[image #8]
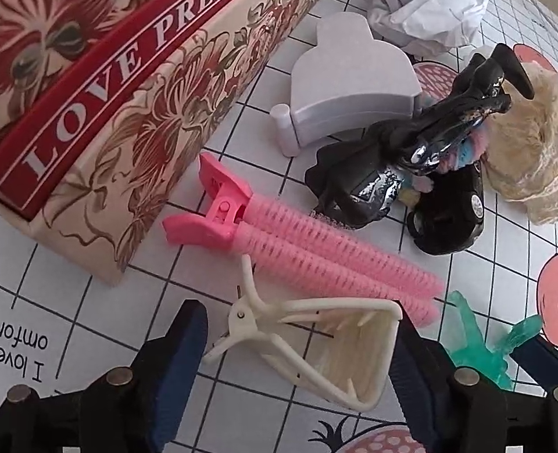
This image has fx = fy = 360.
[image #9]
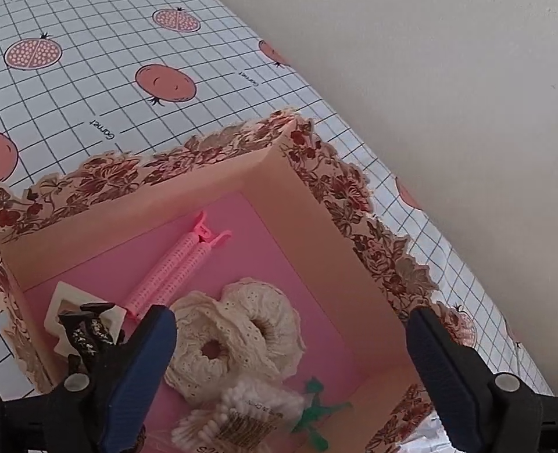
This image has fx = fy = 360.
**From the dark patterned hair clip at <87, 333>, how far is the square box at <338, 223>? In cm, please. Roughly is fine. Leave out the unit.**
20

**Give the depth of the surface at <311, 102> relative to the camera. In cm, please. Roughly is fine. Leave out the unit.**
47

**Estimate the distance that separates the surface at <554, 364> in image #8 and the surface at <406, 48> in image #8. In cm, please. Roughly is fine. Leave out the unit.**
19

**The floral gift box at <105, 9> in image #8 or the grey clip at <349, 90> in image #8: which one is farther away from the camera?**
grey clip

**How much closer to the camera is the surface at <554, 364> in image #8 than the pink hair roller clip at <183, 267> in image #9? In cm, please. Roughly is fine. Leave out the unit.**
14

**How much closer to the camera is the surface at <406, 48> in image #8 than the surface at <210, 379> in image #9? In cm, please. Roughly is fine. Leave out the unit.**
4

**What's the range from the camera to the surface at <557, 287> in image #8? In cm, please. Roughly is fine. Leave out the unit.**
17

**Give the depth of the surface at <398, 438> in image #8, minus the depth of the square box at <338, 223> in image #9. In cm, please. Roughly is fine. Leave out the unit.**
-15

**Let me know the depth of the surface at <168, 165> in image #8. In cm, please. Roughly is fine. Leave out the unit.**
12

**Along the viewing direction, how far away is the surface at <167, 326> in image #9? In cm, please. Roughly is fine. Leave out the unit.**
10

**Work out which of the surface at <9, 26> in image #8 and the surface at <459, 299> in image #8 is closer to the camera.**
surface at <9, 26> in image #8

